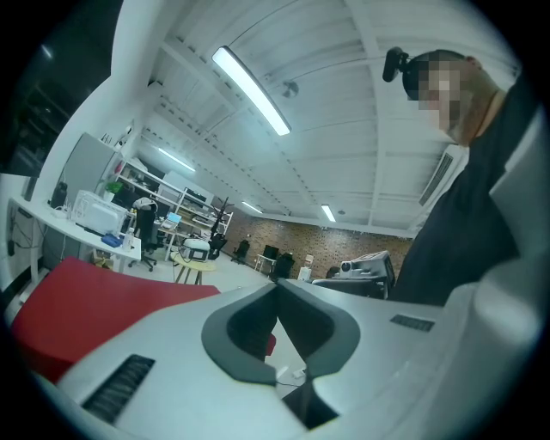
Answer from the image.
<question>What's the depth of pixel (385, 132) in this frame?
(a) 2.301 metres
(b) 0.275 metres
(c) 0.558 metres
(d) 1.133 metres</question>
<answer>d</answer>
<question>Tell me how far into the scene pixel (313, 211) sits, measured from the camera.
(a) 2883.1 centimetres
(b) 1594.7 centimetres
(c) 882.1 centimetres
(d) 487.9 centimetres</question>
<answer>d</answer>
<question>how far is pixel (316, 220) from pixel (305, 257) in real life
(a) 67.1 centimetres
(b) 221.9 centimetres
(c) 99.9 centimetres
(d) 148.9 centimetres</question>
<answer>d</answer>
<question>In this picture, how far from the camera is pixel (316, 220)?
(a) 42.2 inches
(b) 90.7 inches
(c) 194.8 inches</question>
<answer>c</answer>
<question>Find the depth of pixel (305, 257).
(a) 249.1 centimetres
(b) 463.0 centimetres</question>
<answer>b</answer>
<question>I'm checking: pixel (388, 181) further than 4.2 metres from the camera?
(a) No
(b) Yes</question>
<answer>a</answer>
